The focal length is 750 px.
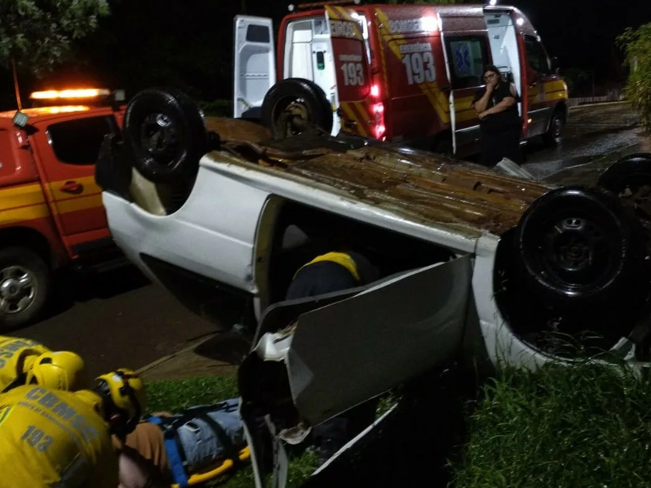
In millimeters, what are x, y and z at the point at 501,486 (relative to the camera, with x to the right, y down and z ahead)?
(687, 947, 2935)

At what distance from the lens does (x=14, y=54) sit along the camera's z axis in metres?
8.80

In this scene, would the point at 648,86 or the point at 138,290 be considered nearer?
the point at 648,86

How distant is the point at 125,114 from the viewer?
4138mm

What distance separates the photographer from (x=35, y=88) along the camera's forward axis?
35.3ft

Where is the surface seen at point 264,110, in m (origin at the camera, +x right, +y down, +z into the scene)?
(-0.44, -0.96, 5.43)

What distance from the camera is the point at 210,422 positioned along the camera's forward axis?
362 cm

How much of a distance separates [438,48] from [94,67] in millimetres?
5437

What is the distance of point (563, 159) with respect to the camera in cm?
1173

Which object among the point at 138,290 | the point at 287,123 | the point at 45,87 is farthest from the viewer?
the point at 45,87

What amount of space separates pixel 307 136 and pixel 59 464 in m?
2.91

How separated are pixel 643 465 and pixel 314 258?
194cm

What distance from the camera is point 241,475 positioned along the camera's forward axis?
356cm

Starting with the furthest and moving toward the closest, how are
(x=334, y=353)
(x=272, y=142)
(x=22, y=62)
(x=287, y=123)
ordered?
(x=22, y=62)
(x=287, y=123)
(x=272, y=142)
(x=334, y=353)

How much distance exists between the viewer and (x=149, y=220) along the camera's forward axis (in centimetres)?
421

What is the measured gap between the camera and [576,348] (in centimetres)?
322

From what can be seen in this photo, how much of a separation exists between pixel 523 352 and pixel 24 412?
1.99 metres

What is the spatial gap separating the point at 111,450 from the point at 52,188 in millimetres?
4013

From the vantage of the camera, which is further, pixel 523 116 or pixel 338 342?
pixel 523 116

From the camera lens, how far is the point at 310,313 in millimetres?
2650

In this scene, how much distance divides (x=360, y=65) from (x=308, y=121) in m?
3.34

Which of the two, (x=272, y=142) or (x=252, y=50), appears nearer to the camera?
(x=272, y=142)

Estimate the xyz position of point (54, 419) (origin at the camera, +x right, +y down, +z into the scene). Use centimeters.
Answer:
(-80, 52, 224)
